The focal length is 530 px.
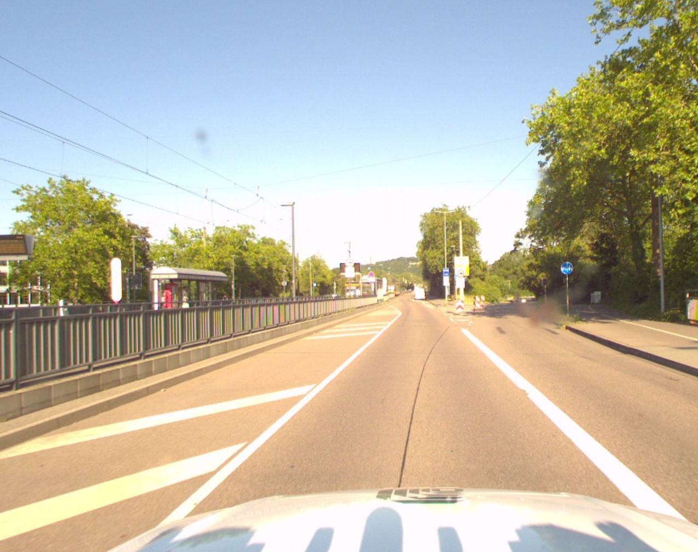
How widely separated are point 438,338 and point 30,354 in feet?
43.6

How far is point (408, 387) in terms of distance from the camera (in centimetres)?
856

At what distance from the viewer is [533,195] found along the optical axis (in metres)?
33.6

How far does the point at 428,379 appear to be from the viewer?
9.27 meters

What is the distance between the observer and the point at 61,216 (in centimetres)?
4717

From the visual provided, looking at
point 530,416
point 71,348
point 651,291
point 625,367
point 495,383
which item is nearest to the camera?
point 530,416

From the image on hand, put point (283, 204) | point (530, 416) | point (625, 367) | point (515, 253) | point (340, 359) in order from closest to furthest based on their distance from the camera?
point (530, 416), point (625, 367), point (340, 359), point (283, 204), point (515, 253)

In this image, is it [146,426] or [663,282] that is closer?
[146,426]

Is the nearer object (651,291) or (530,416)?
(530,416)

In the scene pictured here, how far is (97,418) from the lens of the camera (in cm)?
701

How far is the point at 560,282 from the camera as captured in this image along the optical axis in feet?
205

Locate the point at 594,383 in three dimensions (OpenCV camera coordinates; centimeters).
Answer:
(416, 178, 849)

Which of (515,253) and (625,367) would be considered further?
(515,253)

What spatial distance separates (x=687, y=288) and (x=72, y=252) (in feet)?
149

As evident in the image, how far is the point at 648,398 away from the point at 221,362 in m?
8.22

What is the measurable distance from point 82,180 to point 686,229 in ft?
163

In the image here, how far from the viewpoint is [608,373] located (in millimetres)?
9657

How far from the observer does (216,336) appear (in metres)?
12.8

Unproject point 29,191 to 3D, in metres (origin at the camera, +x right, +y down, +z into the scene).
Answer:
(-26.74, -6.99, 49.18)

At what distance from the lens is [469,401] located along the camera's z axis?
24.1 ft

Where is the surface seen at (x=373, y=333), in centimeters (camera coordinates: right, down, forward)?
(110, 225, 2109)

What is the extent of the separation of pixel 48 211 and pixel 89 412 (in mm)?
45980

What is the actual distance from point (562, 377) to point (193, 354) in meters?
7.29
